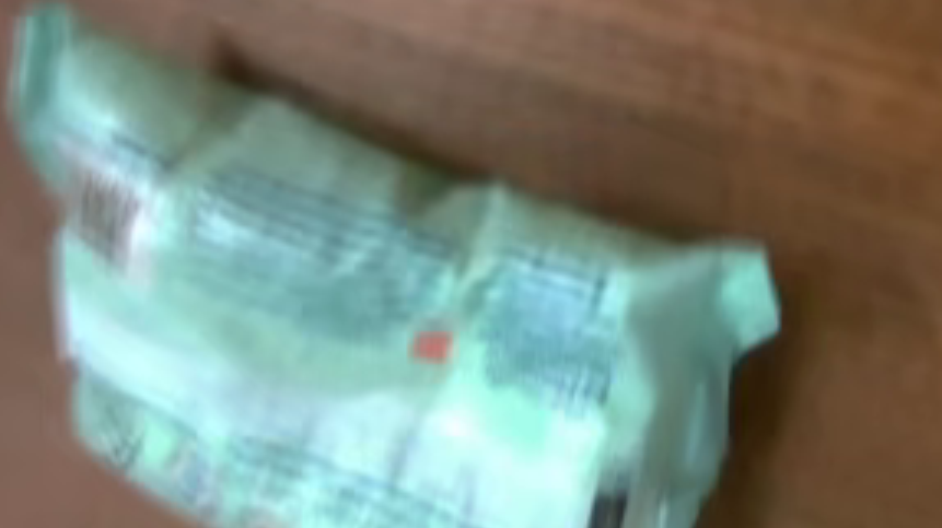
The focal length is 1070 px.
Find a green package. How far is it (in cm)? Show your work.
Position in the image: (402, 359)
Edges: (57, 265), (708, 490)
Size in pixels = sqrt((708 - 57)^2 + (490 - 265)^2) = 689 px
Actual size ≈ 10.7 cm
Distance from the camera = focal length * actual size / size in pixels = 1070 * 10.7 / 689 = 16.6 cm
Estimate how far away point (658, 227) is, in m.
0.16
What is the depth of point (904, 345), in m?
0.15
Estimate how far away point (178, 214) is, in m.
0.15
